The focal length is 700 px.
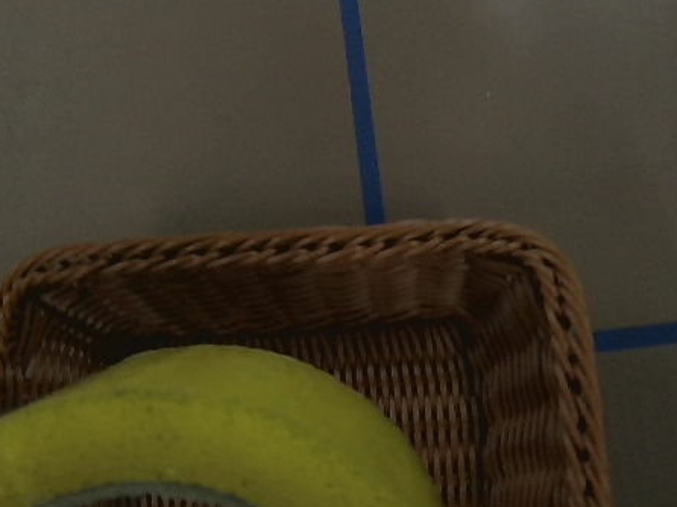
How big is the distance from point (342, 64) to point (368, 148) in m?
0.050

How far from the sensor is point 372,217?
0.352 metres

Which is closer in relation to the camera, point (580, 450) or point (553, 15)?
point (580, 450)

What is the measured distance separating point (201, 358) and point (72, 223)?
0.916 feet

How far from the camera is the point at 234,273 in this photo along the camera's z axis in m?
0.288

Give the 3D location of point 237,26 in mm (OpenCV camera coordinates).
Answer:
(-56, -125, 387)

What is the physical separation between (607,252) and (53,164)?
0.953 ft

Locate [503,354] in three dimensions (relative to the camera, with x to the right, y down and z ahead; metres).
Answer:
(0.070, 0.043, 0.297)

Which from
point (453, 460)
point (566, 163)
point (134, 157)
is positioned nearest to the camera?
point (453, 460)

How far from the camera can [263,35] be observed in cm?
38.4

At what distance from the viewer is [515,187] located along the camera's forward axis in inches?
13.63

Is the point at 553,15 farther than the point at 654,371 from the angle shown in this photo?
Yes

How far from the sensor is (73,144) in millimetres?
385

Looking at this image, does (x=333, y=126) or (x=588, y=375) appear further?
(x=333, y=126)

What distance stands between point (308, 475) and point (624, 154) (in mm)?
292

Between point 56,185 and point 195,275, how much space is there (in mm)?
136

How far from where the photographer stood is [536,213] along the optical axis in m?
0.342

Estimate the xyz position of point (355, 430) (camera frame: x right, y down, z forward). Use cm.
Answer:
(0.3, 2.9, 11.5)

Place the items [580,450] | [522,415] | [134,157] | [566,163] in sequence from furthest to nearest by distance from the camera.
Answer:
[134,157] > [566,163] > [522,415] > [580,450]

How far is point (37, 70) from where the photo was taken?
398mm

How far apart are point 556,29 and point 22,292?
28.6 cm

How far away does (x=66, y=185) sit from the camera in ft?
1.248

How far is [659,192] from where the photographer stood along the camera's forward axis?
0.337 metres
